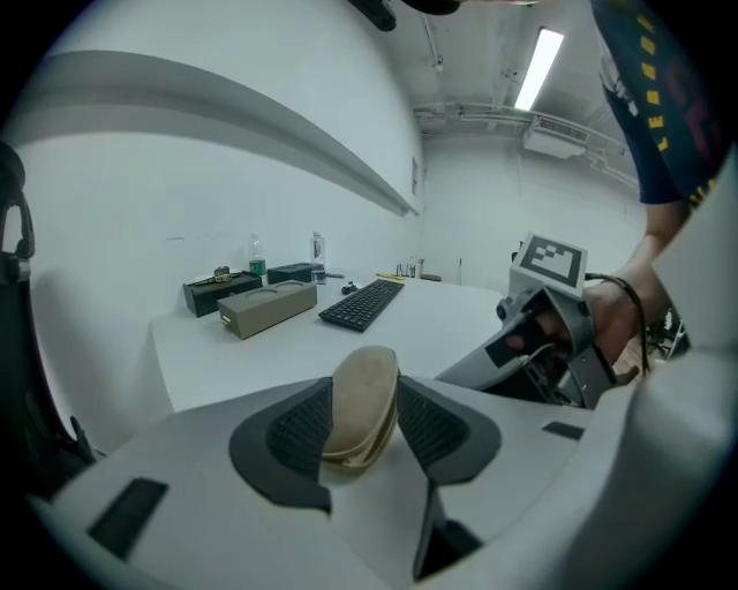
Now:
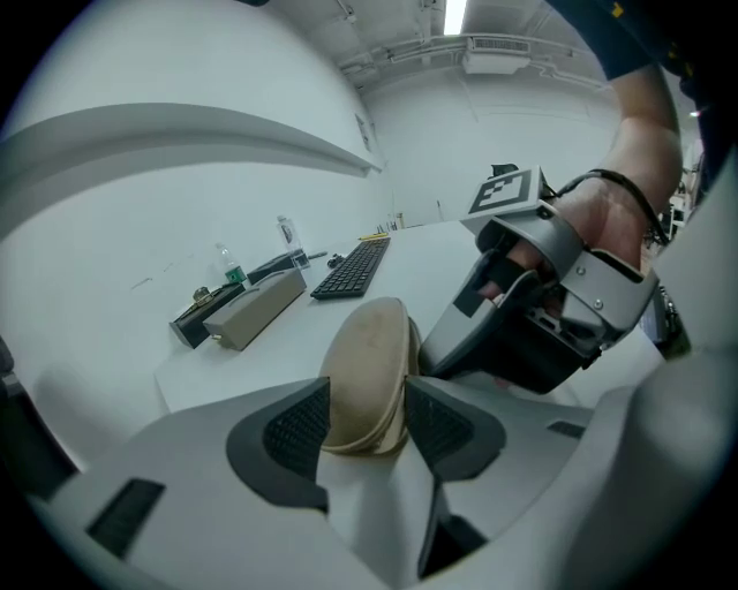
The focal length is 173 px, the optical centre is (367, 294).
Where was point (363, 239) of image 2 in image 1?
[381, 276]
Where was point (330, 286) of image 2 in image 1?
[338, 313]
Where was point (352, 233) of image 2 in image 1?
[372, 267]
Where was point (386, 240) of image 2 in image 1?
[400, 285]
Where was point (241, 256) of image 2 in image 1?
[268, 251]
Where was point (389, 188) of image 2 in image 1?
[420, 233]
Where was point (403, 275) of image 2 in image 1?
[403, 326]
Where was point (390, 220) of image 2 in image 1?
[411, 263]
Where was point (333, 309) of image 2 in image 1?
[334, 335]
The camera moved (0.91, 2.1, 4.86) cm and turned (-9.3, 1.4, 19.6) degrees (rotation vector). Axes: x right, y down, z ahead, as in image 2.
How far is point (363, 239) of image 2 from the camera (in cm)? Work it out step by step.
Match in image 1: (381, 276)
Lens distortion: small
With the camera's turn undone = (381, 276) rotated by (9.3, -1.4, -19.6) degrees = (365, 244)
Disparity in y = 244 − 239 = 5 px, too small to triangulate
Depth ≈ 88.2 cm
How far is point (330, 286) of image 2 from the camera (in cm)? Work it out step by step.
Match in image 1: (338, 313)
Lens distortion: small
With the camera's turn undone = (338, 313) rotated by (9.3, -1.4, -19.6) degrees = (337, 295)
Disparity in y = 295 − 286 = 9 px, too small to triangulate
Depth ≈ 38.5 cm
